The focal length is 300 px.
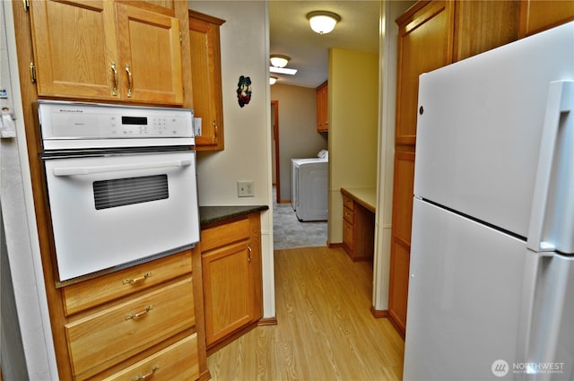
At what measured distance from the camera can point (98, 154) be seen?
1186 mm

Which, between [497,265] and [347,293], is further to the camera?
[347,293]

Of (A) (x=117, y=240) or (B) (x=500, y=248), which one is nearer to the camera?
(B) (x=500, y=248)

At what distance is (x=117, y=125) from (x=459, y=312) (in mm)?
1462

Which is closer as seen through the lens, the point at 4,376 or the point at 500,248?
the point at 500,248

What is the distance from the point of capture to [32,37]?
1.07 metres

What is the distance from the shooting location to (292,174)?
6.02 metres

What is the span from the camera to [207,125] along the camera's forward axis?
6.39 ft

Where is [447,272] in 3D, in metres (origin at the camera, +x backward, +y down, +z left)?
(-1.11, 0.30, -0.58)

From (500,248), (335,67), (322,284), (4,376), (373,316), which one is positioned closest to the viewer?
(500,248)

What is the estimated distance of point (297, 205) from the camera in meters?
5.27

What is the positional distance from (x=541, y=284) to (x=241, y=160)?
172 centimetres

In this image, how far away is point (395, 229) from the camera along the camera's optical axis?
2160 millimetres

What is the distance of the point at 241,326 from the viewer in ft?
6.93

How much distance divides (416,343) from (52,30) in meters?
1.91

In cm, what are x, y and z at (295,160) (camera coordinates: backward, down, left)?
(-592, -59, -17)

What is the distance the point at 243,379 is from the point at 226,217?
0.96 metres

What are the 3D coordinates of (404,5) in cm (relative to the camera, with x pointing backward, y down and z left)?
(-209, -127, -80)

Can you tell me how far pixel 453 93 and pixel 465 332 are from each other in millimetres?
811

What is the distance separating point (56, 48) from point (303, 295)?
94.1 inches

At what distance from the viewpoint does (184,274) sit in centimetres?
157

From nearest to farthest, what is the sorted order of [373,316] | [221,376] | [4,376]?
[4,376], [221,376], [373,316]

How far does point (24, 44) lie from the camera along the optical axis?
1057mm
